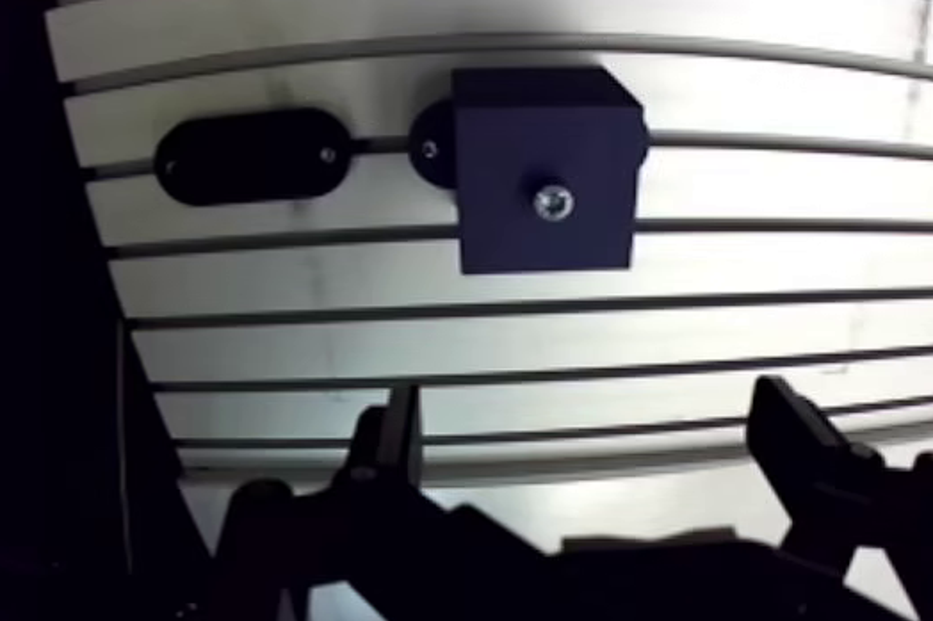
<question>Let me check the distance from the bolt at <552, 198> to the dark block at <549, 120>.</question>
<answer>about 3.3 centimeters</answer>
